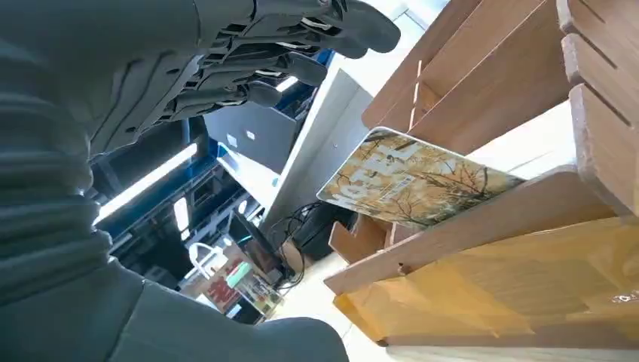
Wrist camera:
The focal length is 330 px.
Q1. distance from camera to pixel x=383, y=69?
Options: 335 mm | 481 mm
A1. 481 mm

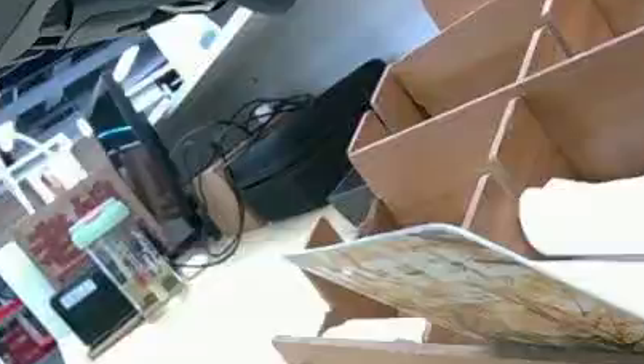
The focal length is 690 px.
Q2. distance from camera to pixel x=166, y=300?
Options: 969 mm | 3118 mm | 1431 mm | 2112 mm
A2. 969 mm

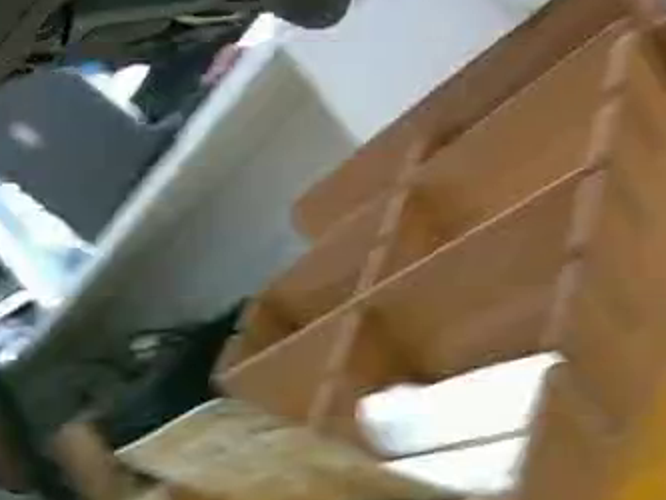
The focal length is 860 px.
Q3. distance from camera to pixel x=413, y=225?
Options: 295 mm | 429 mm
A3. 295 mm

